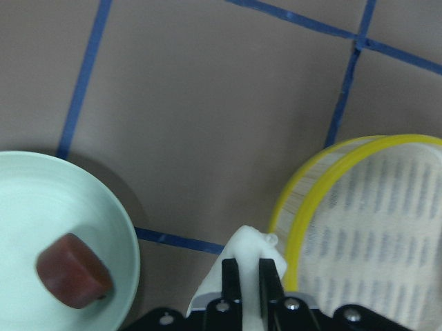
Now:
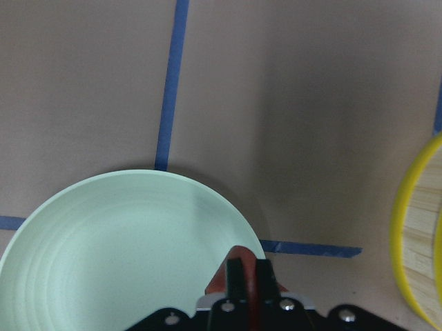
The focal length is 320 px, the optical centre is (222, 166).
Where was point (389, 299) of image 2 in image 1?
hidden
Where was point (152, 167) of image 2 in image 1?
[53, 152]
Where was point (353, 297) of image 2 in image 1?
hidden
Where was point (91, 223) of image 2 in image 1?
out of view
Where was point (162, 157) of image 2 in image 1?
[65, 144]
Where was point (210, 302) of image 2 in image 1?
on the gripper
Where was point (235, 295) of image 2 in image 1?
on the gripper
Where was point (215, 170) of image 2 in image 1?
[113, 161]
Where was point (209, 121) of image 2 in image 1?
[111, 115]
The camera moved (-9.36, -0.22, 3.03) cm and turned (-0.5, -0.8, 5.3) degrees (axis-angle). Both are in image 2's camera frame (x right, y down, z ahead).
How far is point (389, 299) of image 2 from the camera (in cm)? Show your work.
In image 1: hidden, so can't triangulate
Depth ≈ 31.0 cm
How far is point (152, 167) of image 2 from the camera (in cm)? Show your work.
In image 1: (53, 152)
Lens distortion: small
Corrected for the turn = (53, 152) rotated by (0.5, 0.8, -5.3) degrees = (58, 165)
Disparity in x = 58 - 152 = -94 px
Pixels from centre = 58 - 222 = -164 px
Depth = (focal length × move right - pixels from centre × move ahead) / disparity = (320 × (-9.36) - (-164) × 3.03) / (-94) = (-2995.2 - (-496.92)) / (-94) = -2498.28 / (-94) = 26.6 cm
